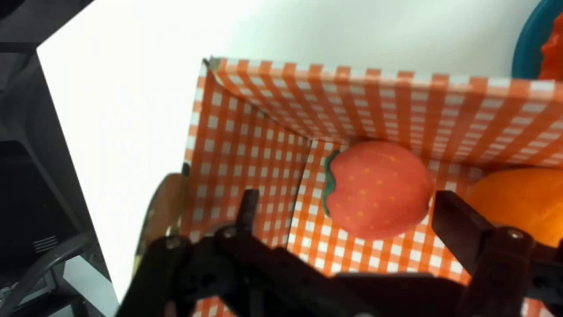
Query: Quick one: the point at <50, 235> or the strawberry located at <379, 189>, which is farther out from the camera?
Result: the point at <50, 235>
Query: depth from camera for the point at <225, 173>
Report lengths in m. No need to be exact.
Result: approx. 0.16 m
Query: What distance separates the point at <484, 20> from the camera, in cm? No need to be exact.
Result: approx. 18 cm
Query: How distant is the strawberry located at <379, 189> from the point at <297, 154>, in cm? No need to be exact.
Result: approx. 7 cm
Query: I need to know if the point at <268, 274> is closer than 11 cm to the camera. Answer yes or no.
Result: yes
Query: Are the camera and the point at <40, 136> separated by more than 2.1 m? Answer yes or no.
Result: no
